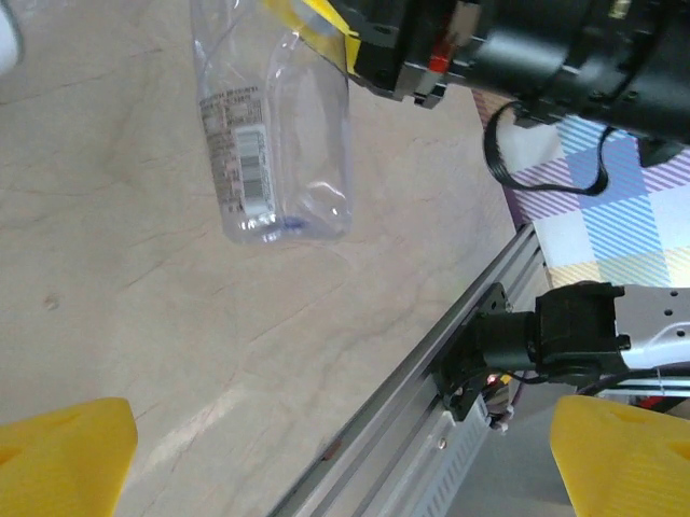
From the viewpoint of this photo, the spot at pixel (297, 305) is 29.9 centimeters away.
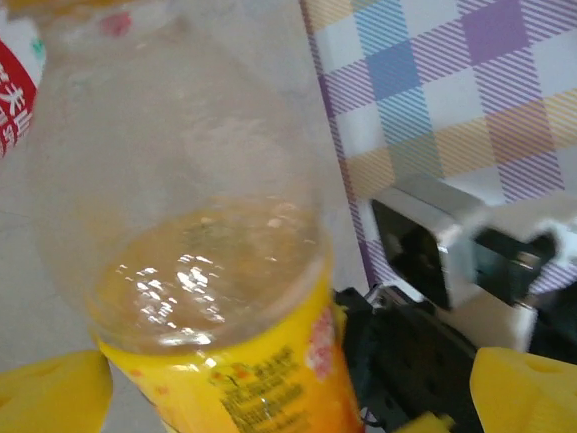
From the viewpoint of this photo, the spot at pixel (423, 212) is 13.9 centimeters away.
